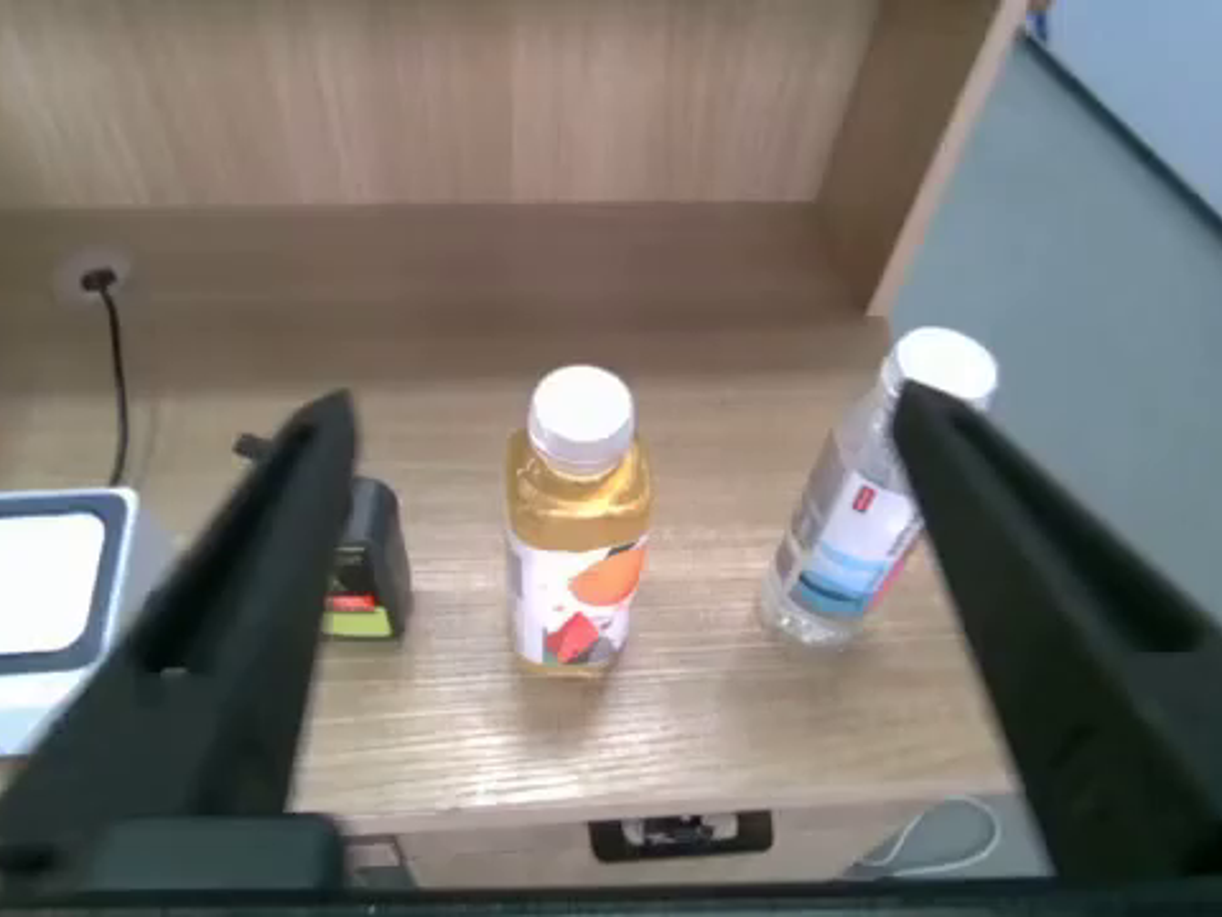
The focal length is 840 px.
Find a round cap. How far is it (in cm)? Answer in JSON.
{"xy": [584, 416], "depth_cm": 33.1}
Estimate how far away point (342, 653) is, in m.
0.459
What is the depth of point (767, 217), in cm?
69.8
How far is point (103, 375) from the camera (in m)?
0.569
